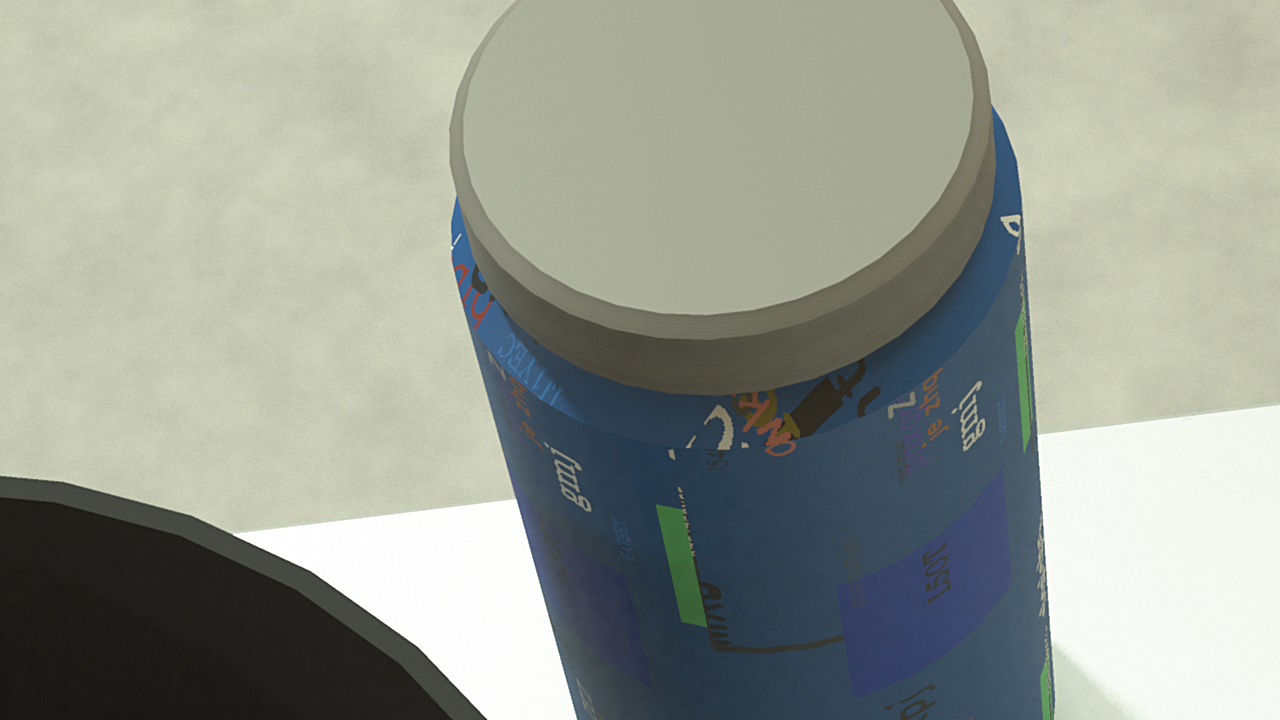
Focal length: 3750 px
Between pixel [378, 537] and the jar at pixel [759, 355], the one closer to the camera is the jar at pixel [759, 355].
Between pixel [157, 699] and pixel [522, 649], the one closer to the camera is pixel [157, 699].
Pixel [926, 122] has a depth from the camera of 43.1 cm.
